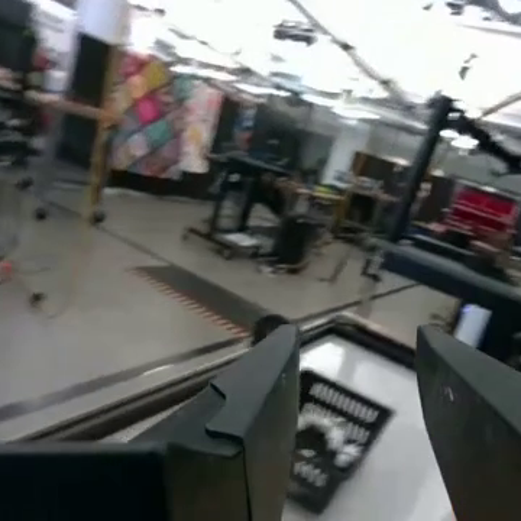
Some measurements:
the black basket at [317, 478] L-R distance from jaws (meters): left: 0.01
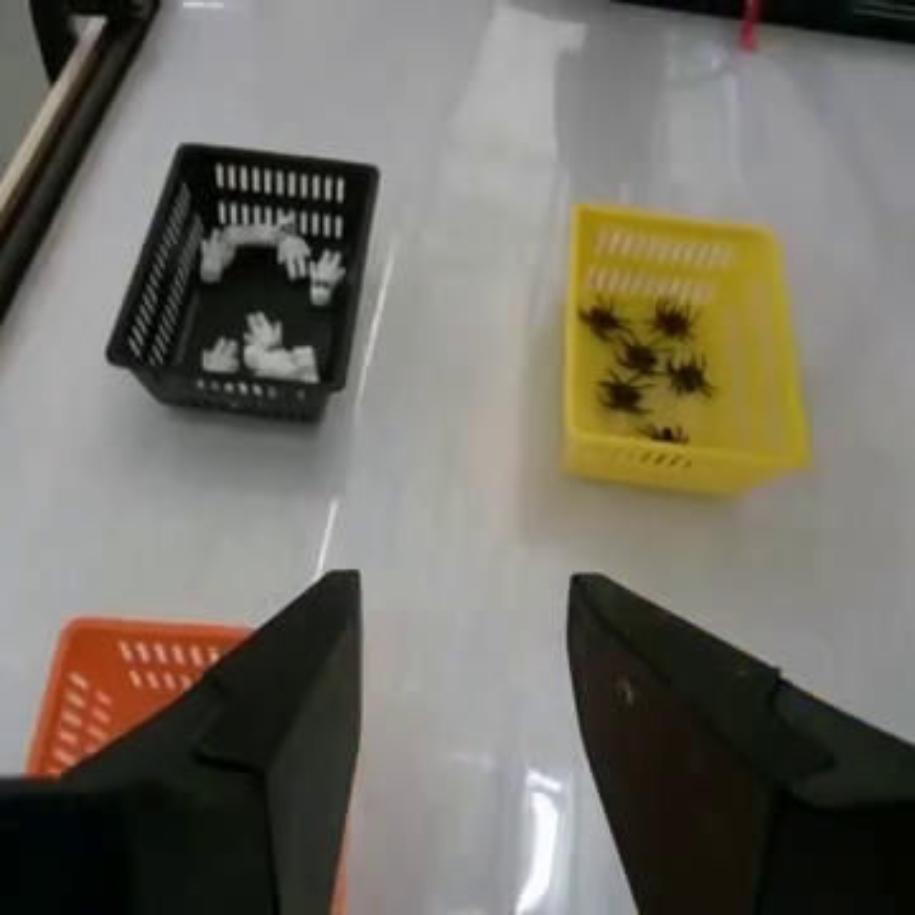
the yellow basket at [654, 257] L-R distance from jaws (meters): right: 0.14
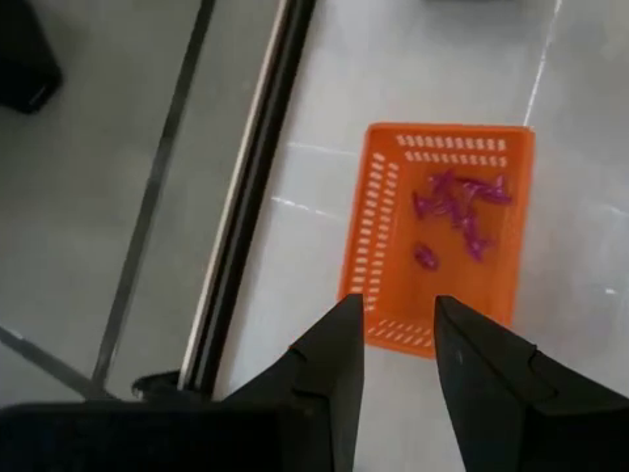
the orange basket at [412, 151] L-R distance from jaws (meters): right: 0.03
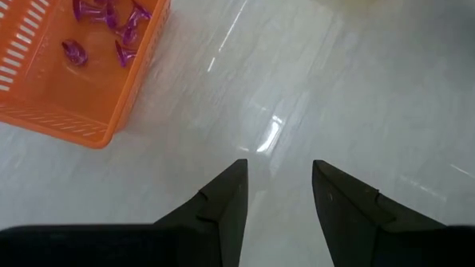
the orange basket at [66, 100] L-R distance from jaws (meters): left: 0.17
